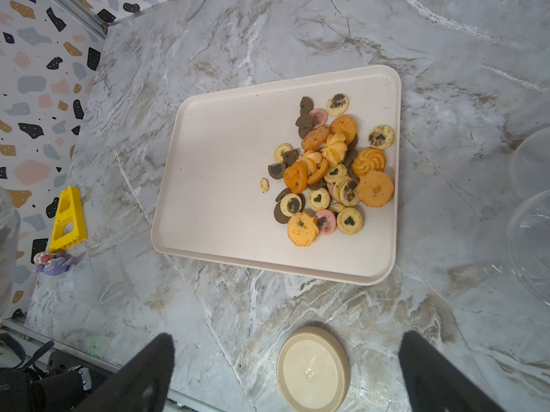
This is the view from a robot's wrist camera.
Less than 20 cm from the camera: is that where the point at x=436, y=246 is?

no

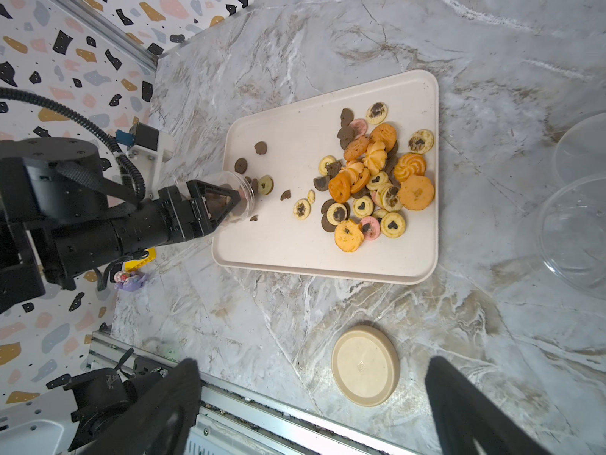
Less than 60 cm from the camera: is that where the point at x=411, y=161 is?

yes

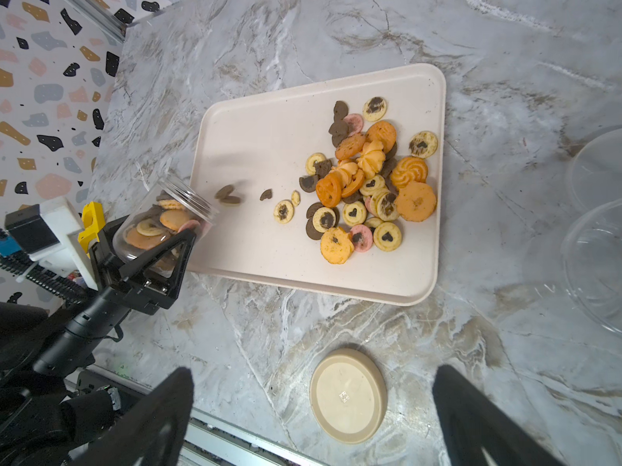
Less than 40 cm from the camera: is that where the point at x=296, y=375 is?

yes

